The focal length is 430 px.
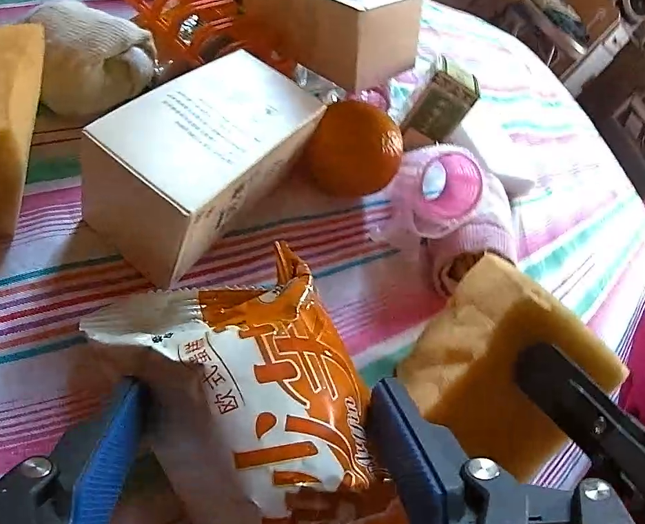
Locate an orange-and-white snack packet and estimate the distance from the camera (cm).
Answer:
[266, 409], 9.6 cm

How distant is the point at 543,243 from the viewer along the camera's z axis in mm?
313

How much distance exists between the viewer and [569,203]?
15.08 inches

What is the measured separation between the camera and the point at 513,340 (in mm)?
132

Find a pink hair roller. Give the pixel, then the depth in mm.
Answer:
(452, 185), 190 mm

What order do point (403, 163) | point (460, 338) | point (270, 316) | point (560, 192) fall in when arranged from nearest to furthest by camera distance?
point (270, 316)
point (460, 338)
point (403, 163)
point (560, 192)

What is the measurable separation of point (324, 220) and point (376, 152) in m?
0.044

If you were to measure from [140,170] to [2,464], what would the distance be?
0.110 m

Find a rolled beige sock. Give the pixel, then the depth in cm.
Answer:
[94,65], 15.2 cm

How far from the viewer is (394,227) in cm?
21.0

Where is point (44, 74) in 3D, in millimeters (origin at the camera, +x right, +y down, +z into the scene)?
(-123, -88, 148)

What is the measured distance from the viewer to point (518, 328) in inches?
5.19

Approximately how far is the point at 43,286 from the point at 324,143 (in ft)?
0.473

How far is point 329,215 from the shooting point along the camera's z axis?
220 millimetres

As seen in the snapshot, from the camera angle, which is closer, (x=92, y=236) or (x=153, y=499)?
(x=153, y=499)

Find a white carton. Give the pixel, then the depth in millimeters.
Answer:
(190, 154), 133 millimeters

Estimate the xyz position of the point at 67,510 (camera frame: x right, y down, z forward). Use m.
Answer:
(-0.044, 0.046, 0.057)

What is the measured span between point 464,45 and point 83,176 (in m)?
0.502

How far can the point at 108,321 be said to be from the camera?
11.0cm

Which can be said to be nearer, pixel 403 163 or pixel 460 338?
pixel 460 338

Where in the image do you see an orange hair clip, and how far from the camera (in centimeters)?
(183, 3), 19.7 centimeters

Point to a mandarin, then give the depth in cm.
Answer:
(355, 147), 20.3 cm

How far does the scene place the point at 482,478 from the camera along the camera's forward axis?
7.4 cm
